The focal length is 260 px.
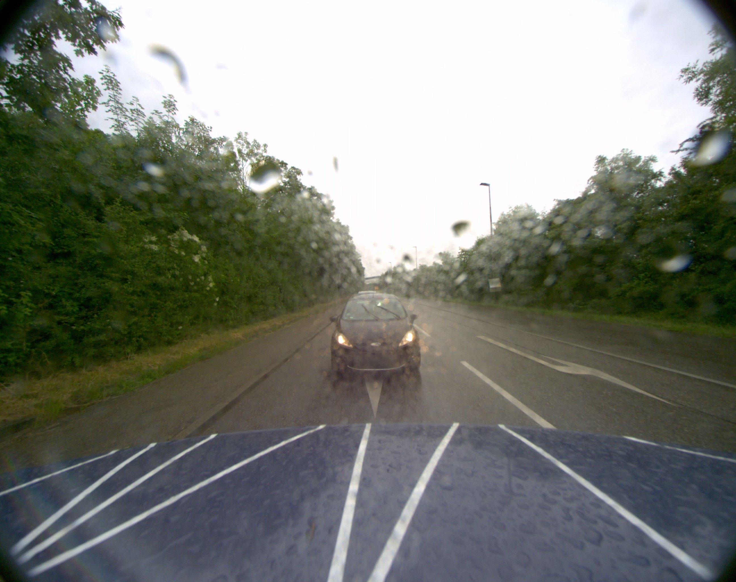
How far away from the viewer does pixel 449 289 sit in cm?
3513

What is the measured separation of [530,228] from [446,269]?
20.4 m

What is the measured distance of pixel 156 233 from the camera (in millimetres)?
7478

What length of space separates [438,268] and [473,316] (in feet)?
83.8

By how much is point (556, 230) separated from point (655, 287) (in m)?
7.29

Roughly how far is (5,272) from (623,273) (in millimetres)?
18309

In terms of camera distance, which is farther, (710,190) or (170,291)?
(710,190)

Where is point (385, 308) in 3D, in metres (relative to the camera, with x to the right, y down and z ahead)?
(0.42, 0.39, 6.86)

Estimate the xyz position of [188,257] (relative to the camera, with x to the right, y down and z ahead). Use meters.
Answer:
(-5.63, -1.14, 8.06)

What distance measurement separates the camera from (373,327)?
5291mm

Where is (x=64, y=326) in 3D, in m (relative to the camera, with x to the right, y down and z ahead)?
(-5.28, 0.56, 4.47)

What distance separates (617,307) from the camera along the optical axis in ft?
38.2

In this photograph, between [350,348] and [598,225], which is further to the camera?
[598,225]

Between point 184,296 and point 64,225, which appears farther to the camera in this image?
point 184,296

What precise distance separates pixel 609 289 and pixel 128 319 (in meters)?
18.4

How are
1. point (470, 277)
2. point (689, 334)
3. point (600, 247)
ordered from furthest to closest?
point (470, 277) → point (600, 247) → point (689, 334)

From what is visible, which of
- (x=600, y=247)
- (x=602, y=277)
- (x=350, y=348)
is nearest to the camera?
(x=350, y=348)

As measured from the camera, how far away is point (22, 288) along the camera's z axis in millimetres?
4201

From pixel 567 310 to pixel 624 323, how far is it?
476 cm

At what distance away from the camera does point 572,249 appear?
1360cm

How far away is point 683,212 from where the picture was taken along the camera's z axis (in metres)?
9.16

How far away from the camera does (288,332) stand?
1085 cm

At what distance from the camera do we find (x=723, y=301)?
901cm
